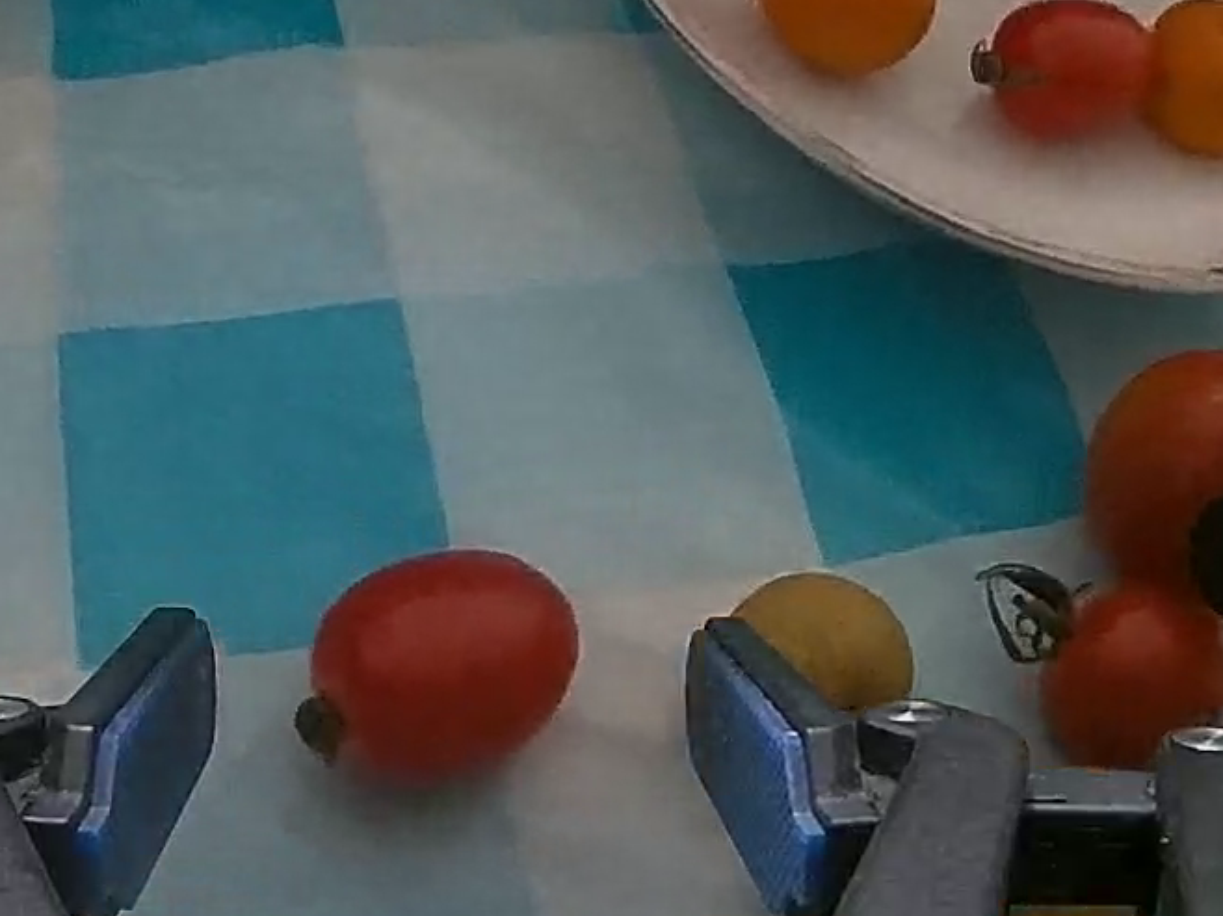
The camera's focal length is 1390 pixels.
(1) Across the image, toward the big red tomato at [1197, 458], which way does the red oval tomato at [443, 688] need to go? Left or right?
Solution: Right
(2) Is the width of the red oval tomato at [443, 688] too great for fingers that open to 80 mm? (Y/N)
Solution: N
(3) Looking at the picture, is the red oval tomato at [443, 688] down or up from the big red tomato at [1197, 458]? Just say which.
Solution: Down
